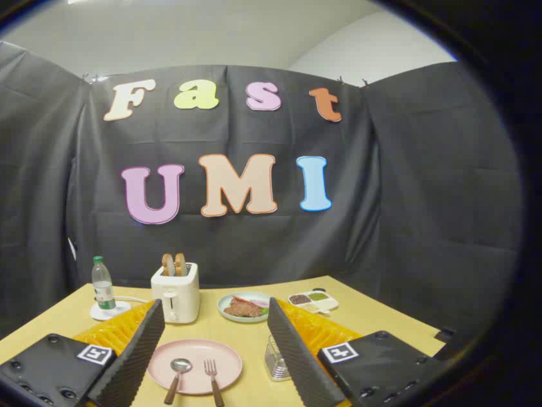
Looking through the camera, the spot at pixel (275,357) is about 287 mm away.
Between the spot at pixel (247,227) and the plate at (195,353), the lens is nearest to the plate at (195,353).
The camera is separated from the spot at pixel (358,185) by 1081 mm.
